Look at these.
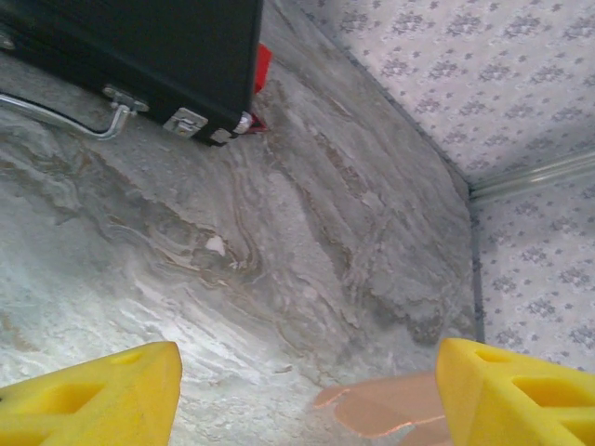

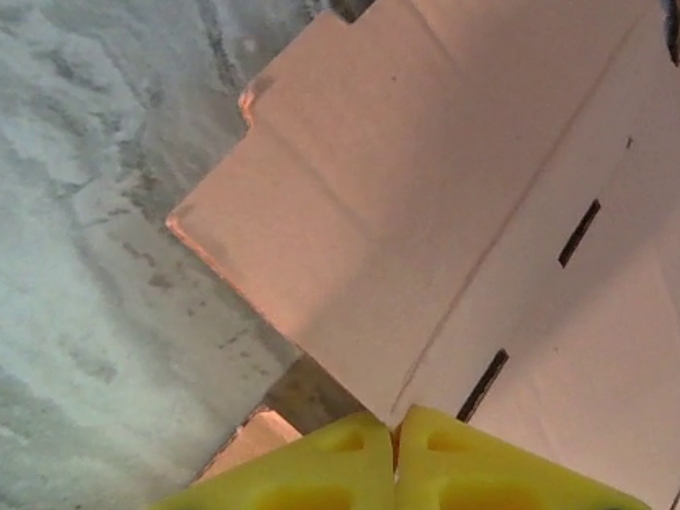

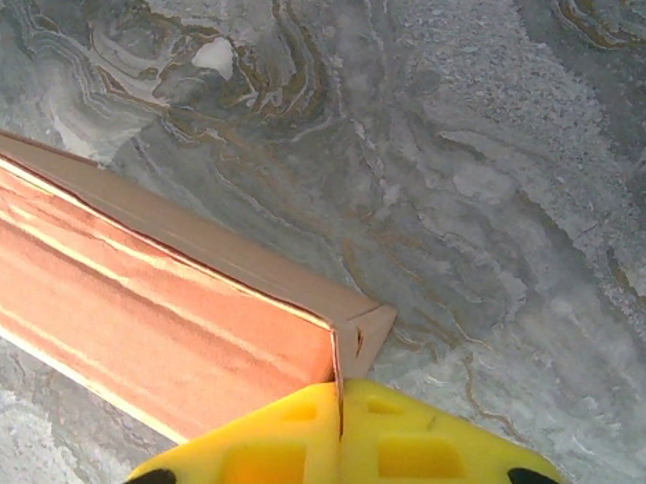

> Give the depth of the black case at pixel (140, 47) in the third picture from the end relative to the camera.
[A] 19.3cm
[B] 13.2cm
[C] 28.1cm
[C] 28.1cm
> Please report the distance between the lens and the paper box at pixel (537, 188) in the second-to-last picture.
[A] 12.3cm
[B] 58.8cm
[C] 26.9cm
[A] 12.3cm
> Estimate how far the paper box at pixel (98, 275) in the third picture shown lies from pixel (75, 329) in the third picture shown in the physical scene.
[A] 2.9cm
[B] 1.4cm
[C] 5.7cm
[B] 1.4cm
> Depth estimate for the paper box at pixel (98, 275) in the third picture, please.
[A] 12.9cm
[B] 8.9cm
[A] 12.9cm
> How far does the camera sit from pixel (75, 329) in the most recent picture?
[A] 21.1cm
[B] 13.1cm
[B] 13.1cm
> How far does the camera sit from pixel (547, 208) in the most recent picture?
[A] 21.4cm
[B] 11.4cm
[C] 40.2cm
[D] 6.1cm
[A] 21.4cm
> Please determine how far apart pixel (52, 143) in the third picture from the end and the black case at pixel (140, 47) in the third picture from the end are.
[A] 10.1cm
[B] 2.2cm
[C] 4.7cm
[A] 10.1cm
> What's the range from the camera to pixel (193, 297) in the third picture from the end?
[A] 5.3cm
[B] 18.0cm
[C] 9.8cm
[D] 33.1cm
[D] 33.1cm
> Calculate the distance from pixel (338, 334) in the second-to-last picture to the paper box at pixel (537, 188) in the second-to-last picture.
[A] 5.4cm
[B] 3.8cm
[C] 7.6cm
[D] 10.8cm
[A] 5.4cm
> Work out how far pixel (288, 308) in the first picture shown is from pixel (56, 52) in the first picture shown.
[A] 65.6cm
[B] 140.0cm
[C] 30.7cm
[C] 30.7cm
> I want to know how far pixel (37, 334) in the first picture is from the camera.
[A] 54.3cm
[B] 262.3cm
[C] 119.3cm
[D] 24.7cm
[D] 24.7cm
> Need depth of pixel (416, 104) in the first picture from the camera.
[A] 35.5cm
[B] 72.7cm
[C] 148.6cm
[B] 72.7cm
